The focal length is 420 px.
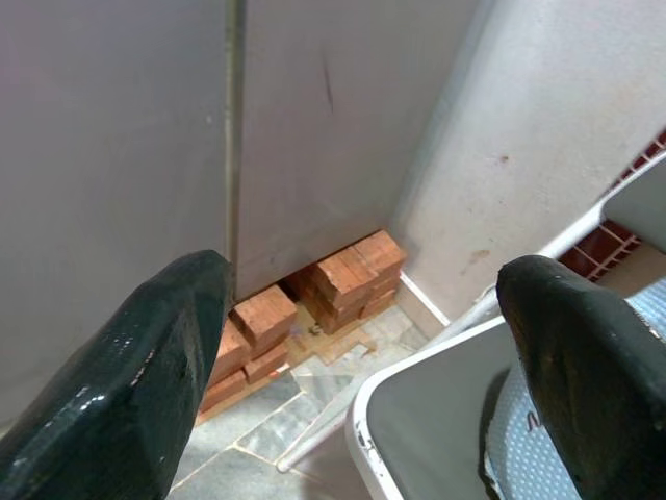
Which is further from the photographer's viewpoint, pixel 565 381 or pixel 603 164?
pixel 603 164

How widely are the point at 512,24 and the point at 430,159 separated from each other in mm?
268

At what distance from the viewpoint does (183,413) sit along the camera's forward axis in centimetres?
7.6

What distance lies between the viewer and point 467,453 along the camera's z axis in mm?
425

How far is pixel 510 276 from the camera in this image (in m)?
0.097

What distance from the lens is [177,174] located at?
0.474 metres

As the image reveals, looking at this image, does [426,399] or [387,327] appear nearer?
[426,399]

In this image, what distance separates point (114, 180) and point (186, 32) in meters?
0.165

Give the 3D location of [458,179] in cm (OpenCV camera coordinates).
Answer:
(23.2, -12.2, 78.8)

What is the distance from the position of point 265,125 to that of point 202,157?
81 mm

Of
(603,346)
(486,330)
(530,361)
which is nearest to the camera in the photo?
(603,346)

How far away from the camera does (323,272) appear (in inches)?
32.56

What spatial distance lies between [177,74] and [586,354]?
415mm

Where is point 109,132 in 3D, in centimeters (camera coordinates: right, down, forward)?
(-20.9, -10.5, 39.2)

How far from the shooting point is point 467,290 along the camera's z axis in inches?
33.83

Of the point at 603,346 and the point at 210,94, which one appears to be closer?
the point at 603,346

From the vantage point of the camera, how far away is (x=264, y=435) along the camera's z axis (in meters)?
0.791

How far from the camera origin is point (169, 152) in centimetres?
44.7

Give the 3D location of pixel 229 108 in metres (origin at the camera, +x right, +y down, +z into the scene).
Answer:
(-0.109, -0.142, 0.441)

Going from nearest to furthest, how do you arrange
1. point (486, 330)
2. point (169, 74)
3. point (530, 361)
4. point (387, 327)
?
point (530, 361)
point (169, 74)
point (486, 330)
point (387, 327)

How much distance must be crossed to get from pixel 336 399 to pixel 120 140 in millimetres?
647

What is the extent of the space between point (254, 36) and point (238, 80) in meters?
0.045

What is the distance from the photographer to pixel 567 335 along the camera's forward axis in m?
0.073
